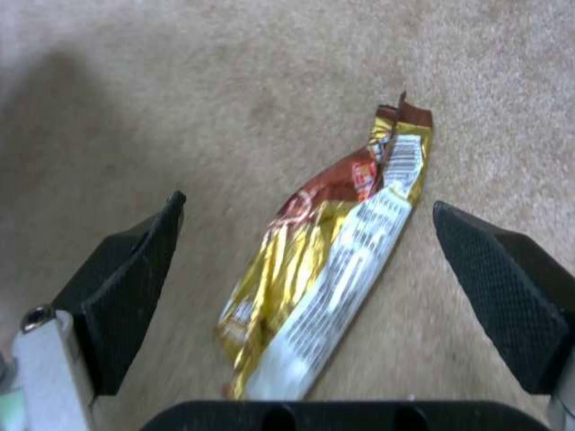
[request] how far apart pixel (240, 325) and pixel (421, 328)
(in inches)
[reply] Approx. 4.5 inches.
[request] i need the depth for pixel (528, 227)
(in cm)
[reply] Approx. 19.5 centimeters.
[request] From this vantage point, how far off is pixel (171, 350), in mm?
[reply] Approx. 206 millimeters.
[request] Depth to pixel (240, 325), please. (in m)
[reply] Approx. 0.173 meters.
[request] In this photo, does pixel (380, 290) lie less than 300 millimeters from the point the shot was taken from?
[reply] Yes.
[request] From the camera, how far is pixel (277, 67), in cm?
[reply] Approx. 25.5 centimeters.
